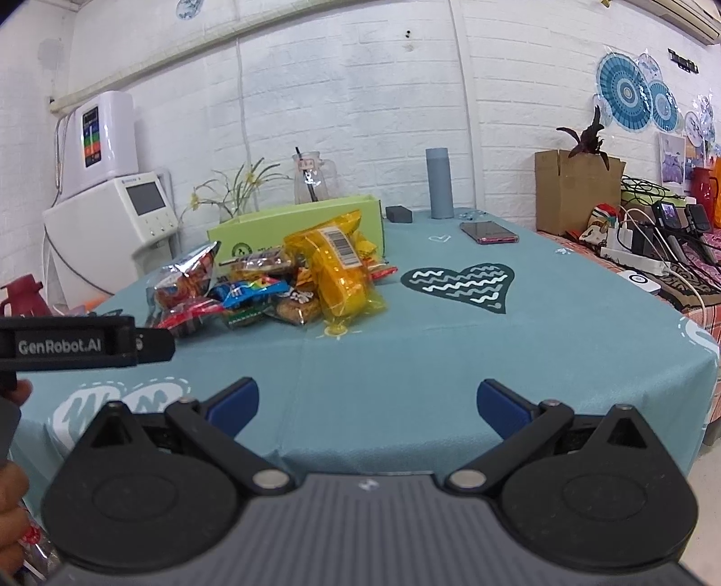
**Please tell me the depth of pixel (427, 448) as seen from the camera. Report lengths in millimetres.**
176 mm

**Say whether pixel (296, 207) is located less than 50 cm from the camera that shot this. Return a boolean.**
false

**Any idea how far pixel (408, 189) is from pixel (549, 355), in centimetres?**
82.0 cm

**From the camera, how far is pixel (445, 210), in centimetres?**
82.6 cm

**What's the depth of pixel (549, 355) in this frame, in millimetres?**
235 mm

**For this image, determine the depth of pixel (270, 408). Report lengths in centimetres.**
21.9 cm

